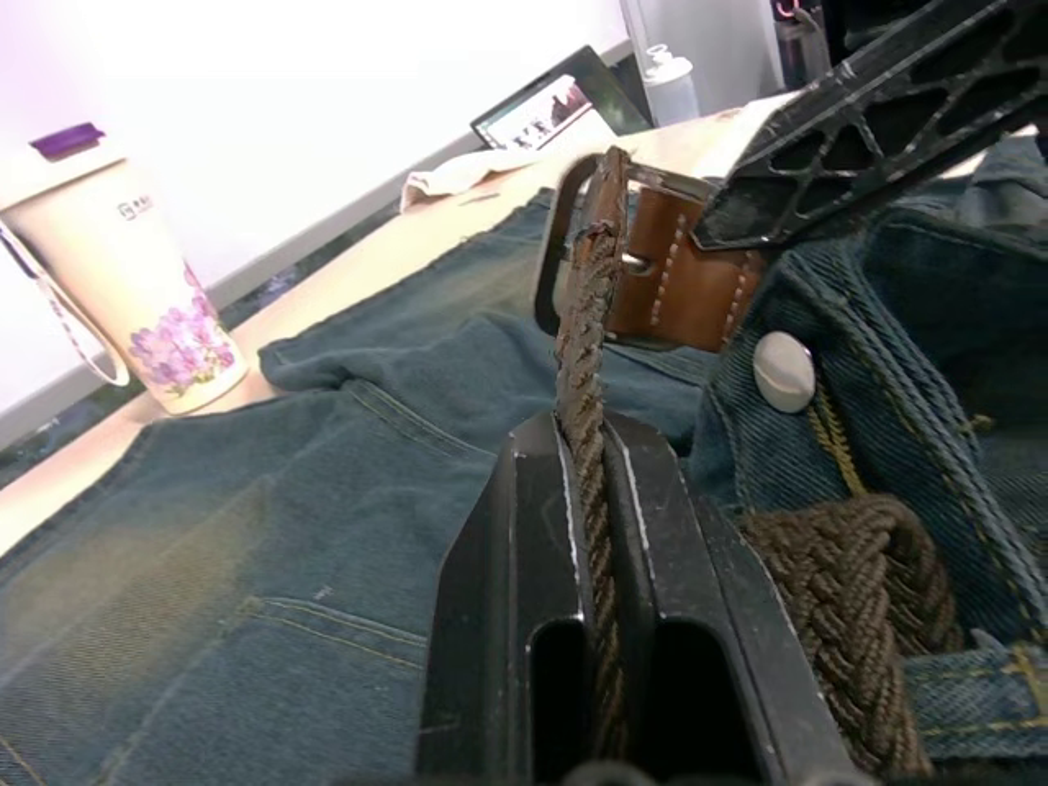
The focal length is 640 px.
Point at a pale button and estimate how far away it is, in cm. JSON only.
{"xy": [783, 370], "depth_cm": 13.1}
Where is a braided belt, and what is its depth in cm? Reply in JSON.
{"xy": [582, 354], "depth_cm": 8.6}
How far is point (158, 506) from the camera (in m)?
0.323
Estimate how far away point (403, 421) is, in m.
0.292
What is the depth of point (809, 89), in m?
0.122
